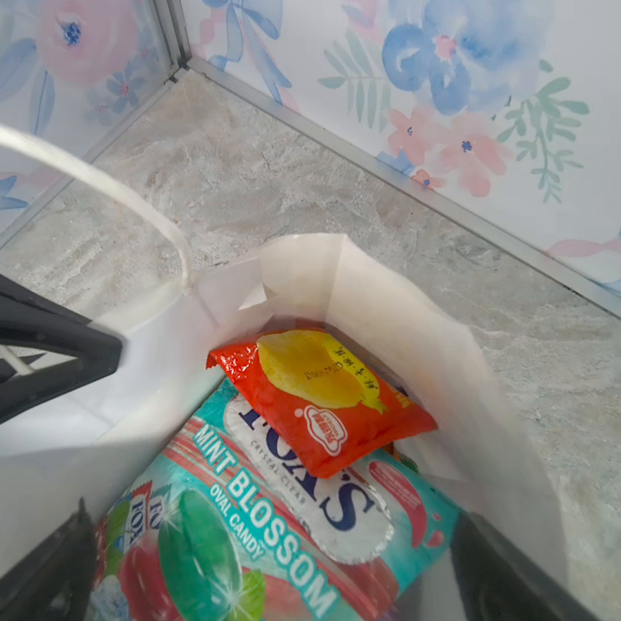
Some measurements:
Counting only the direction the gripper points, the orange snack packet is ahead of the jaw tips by 75 millimeters.
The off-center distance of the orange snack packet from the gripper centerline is 29 millimeters right.
